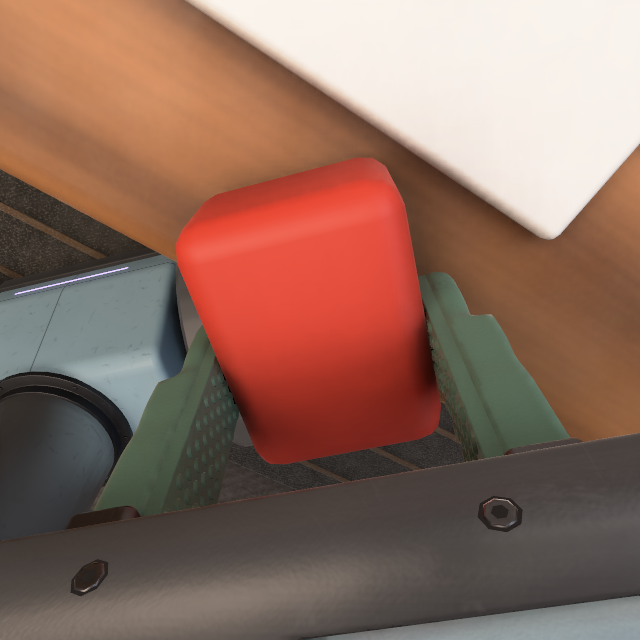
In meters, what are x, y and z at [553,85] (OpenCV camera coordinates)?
(0.058, -0.058, 0.123)

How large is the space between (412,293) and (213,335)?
0.049 metres

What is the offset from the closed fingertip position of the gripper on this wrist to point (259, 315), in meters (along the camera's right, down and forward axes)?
(-0.017, -0.003, -0.035)

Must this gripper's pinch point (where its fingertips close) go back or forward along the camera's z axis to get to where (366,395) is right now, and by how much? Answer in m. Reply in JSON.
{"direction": "back", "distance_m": 0.025}

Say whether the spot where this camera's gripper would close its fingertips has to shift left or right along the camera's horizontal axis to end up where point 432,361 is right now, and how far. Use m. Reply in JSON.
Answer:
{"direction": "right", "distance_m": 0.028}

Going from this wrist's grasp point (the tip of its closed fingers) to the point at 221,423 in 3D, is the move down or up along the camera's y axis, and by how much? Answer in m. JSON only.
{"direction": "down", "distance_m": 0.025}

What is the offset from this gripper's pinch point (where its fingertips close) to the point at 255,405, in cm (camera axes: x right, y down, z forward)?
(-1.9, 2.1, -2.2)

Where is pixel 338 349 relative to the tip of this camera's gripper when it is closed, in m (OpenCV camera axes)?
(0.002, 0.006, -0.031)

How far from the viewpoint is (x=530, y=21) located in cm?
11.7

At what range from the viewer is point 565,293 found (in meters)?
0.159

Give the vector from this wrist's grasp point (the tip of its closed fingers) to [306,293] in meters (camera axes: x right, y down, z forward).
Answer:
(-0.005, -0.008, -0.038)

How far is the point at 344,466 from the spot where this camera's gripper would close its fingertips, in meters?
1.060

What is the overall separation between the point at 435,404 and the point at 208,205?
3.11 inches

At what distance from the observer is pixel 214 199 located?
0.131 m

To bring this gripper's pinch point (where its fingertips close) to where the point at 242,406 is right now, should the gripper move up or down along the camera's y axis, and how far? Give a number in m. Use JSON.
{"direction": "down", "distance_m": 0.021}

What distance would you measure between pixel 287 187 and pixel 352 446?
71 millimetres

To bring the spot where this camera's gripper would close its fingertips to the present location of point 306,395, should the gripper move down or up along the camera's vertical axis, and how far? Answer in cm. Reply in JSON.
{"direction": "down", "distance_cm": 1.8}

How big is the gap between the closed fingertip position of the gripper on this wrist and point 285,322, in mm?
36

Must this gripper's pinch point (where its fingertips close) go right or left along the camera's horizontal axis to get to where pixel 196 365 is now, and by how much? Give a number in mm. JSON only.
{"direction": "left", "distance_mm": 34}

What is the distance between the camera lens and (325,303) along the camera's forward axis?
4.55 inches
